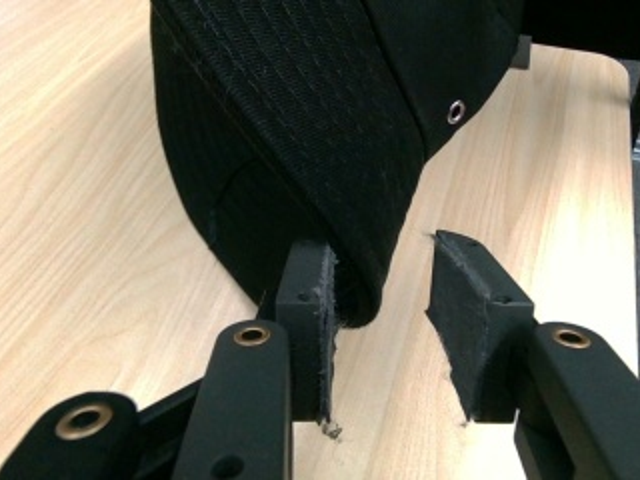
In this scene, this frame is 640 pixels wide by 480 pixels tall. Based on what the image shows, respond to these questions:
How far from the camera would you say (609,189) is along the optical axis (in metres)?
0.256

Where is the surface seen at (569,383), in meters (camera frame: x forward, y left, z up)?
(0.059, -0.035, -0.020)

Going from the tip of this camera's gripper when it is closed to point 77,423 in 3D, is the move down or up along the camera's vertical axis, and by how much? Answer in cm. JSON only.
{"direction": "down", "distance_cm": 1.8}

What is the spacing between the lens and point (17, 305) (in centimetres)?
23.6

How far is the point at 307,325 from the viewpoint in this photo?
76mm

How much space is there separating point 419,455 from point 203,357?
10.8 cm

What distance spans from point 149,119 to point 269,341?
0.297 meters

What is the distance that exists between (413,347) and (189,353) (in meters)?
0.108

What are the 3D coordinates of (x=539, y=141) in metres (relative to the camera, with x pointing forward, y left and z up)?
(0.283, -0.148, 0.067)

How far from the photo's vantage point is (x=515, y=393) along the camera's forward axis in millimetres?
78

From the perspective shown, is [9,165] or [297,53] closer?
[297,53]

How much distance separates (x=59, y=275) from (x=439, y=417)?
212 millimetres

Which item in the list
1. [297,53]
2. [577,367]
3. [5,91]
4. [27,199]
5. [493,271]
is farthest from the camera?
[5,91]

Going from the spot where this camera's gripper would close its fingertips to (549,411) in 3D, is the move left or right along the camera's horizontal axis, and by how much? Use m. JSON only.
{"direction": "right", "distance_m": 0.017}

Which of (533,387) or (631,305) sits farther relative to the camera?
(631,305)

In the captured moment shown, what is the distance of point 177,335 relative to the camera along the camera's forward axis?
219mm

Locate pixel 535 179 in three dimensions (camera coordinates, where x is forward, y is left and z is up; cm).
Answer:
(26.4, -13.5, 3.8)

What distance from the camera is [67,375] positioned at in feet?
0.692

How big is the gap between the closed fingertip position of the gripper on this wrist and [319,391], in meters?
0.042

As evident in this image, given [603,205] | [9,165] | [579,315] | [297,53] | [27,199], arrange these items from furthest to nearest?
[9,165]
[27,199]
[603,205]
[579,315]
[297,53]

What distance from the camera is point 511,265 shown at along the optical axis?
229mm

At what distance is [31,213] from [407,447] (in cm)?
25.6

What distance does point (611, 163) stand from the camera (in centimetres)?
26.8

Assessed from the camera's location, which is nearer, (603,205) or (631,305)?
(631,305)

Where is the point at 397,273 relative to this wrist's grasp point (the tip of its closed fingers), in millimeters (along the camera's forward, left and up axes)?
(119, -25, -11)

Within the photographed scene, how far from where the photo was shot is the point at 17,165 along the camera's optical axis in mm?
300

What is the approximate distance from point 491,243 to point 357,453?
0.433 feet
